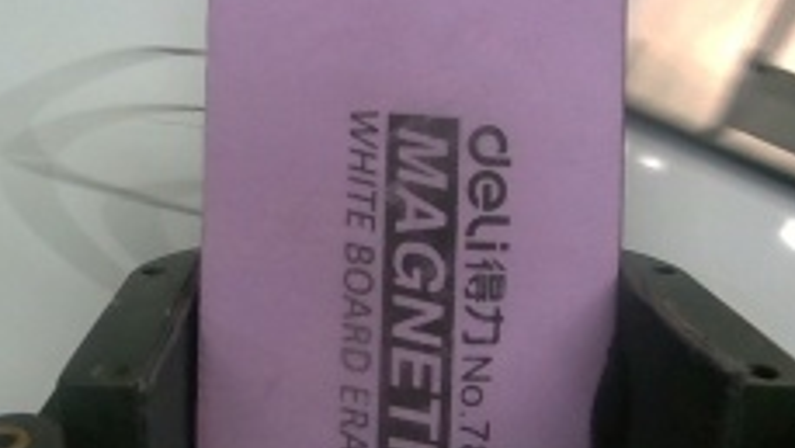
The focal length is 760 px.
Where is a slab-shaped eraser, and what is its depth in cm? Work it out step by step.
Pixel: (411, 130)
Opposite edges: (205, 260), (615, 270)
Size in the image = √((615 − 205)² + (270 − 260)²) = 410 px
Real size ≈ 4.7 cm
Depth = focal length × real size / size in the image = 760 × 4.7 / 410 = 8.7 cm
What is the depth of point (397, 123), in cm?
8.5
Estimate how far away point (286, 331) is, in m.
0.085
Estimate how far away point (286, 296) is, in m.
0.084
